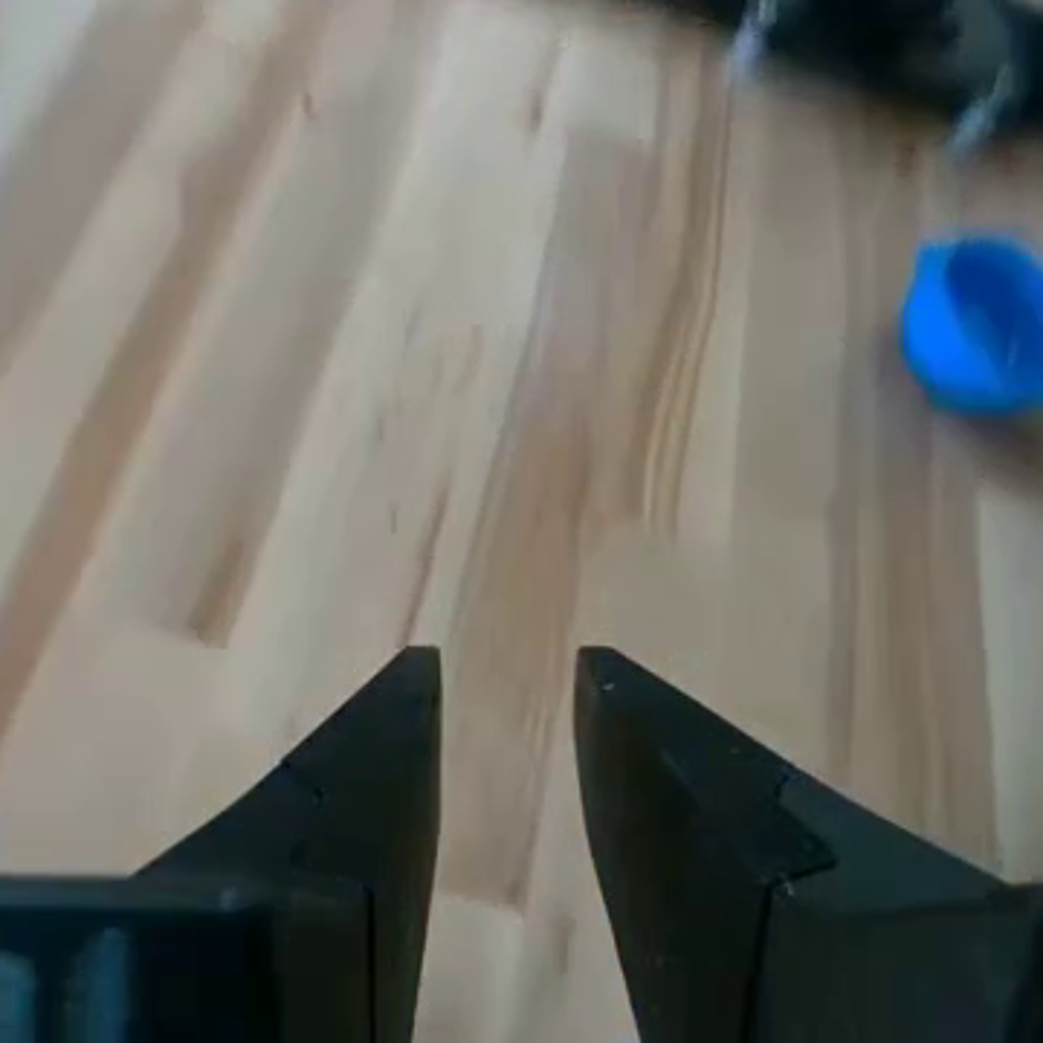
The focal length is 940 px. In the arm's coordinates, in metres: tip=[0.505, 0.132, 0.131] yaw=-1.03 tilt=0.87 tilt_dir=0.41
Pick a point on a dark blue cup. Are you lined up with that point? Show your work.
Dark blue cup: pixel (1035, 354)
Going straight down, the gripper lands at: (388, 883)
Error right in the image ~ 0.221 m
Error up in the image ~ 0.178 m
Image right, in the arm's axes = (cos(yaw), sin(yaw)) = (cos(-1.03), sin(-1.03)) = (0.515, -0.857)
Image up, in the arm's axes = (-sin(yaw), cos(yaw)) = (0.857, 0.515)
Move = error right * image right + error up * image up = 0.221 * (0.515, -0.857) + 0.178 * (0.857, 0.515) = (0.266, -0.098) m
Goal = tip + move = (0.505, 0.132) + (0.266, -0.098) = (0.771, 0.034) m
Length of the move = sqrt(0.266**2 + (-0.098)**2) = 0.283 m
Lined up (within 0.02 m)? 0.283 >= 0.02, so no
